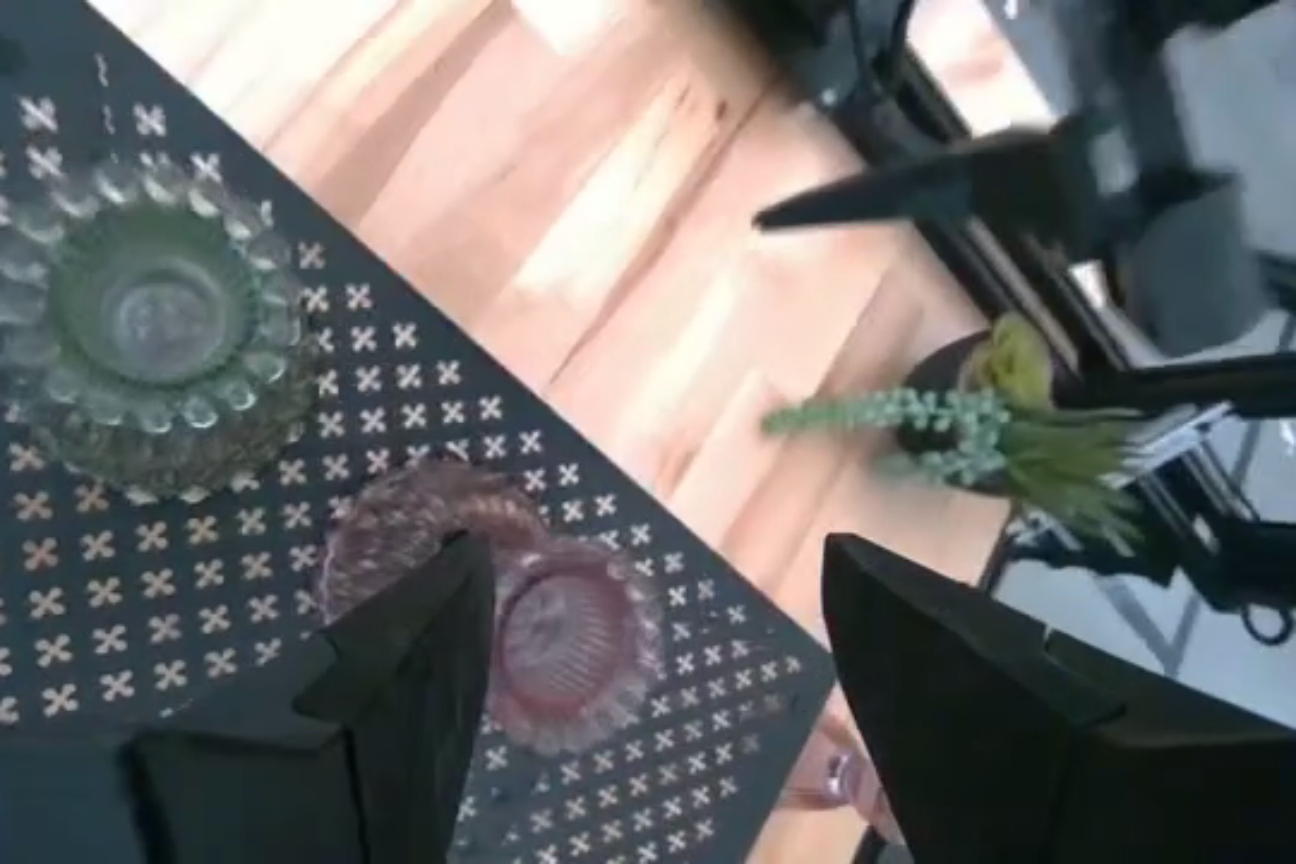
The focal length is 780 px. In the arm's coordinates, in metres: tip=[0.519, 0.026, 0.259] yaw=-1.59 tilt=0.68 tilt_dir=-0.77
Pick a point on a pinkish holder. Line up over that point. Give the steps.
Pinkish holder: at (543, 622)
Where the gripper would land: (544, 566)
Error right in the image ≈ 0.001 m
Error up in the image ≈ -0.011 m
Image right, in the arm's axes = (cos(yaw), sin(yaw)) = (cos(-1.59), sin(-1.59)) = (-0.019, -1.000)
Image up, in the arm's axes = (-sin(yaw), cos(yaw)) = (1.000, -0.019)
Move = error right × image right + error up × image up = 0.001 × (-0.019, -1.000) + (-0.011) × (1.000, -0.019) = (-0.011, -0.001) m
Goal = tip + move = (0.519, 0.026) + (-0.011, -0.001) = (0.508, 0.025) m
Distance to move = √((-0.011)² + (-0.001)²) = 0.011 m
Lined up already (within 0.02 m)? 0.011 < 0.02, so yes
